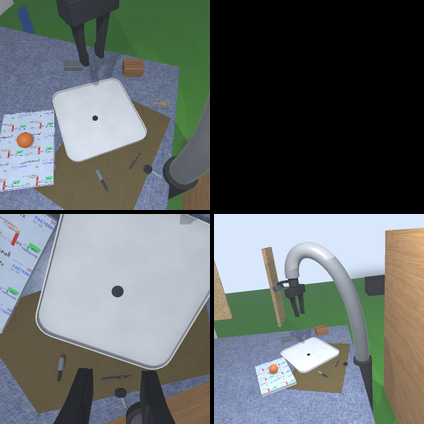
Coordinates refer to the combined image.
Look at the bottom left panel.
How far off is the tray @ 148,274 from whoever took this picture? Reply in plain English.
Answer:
Measured from the camera, the tray @ 148,274 is 361 millimeters away.
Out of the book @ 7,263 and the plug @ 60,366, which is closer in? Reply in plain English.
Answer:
Of the book @ 7,263 and the plug @ 60,366, the one in front from the camera's view is the book.
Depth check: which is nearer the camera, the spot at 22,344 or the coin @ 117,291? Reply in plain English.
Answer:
The spot at 22,344 and the coin @ 117,291 differ in depth, and the closer of them is the coin @ 117,291.
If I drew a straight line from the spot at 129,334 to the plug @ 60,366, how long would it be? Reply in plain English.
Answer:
The straight-line distance between the spot at 129,334 and the plug @ 60,366 is 146 millimeters.
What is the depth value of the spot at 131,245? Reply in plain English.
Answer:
The range from the camera to the spot at 131,245 is 344 millimeters.
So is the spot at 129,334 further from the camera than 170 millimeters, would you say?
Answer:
yes
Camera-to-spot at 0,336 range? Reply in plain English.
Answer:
Relative to the camera, the spot at 0,336 sits at a depth of 437 millimeters.
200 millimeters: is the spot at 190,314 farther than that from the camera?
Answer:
yes
